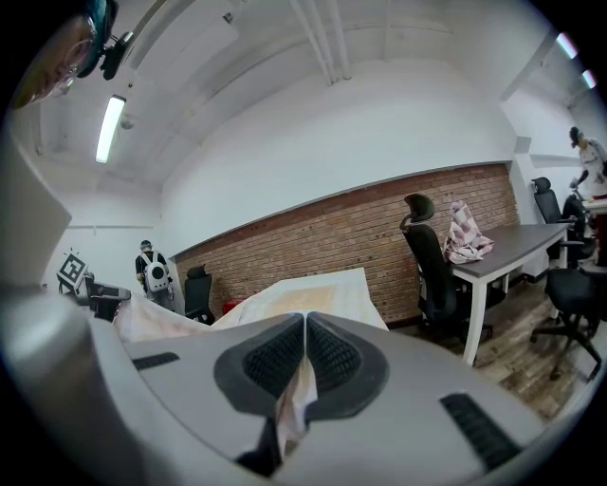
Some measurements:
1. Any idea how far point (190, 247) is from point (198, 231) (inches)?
15.4 inches
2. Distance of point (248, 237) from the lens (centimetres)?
170.3 centimetres
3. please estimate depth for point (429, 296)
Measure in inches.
30.0 inches
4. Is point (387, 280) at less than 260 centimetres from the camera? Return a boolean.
True
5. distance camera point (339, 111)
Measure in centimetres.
115.8 centimetres
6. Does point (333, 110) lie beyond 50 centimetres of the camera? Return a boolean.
True
